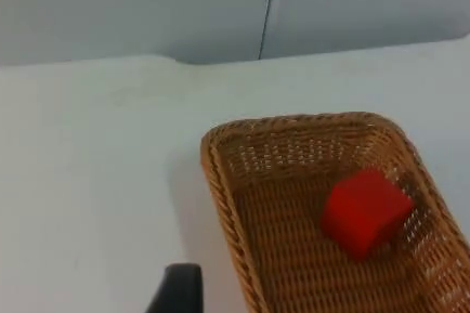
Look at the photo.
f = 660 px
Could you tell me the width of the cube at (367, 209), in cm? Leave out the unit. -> 6.8
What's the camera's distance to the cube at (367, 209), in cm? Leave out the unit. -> 54.1
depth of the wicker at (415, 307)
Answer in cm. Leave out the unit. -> 54.4
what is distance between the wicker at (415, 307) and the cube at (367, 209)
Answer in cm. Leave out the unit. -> 8.8
